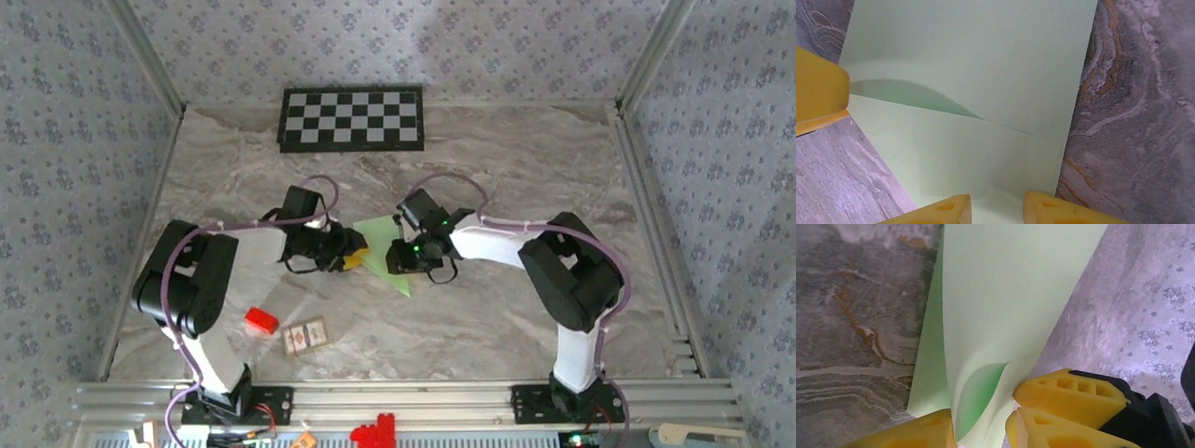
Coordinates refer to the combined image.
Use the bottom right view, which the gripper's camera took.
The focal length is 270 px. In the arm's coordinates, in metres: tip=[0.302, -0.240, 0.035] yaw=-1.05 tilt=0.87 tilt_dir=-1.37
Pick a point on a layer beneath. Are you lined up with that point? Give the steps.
Layer beneath: at (932, 373)
Where the gripper would land if lowered straight down: (953, 395)
Gap right in the picture ≈ -0.005 m
Gap up in the picture ≈ 0.014 m
Picture right, in the arm's axes = (cos(yaw), sin(yaw)) = (cos(-1.05), sin(-1.05)) = (0.498, -0.867)
Picture up, in the arm's axes = (-sin(yaw), cos(yaw)) = (0.867, 0.498)
Move = gap right × picture right + gap up × picture up = -0.005 × (0.498, -0.867) + 0.014 × (0.867, 0.498) = (0.010, 0.011) m
Goal = tip + move = (0.302, -0.240) + (0.010, 0.011) = (0.312, -0.229) m
Distance to move = √(0.010² + 0.011²) = 0.015 m
Lined up (within 0.02 m)? 0.015 < 0.02, so yes
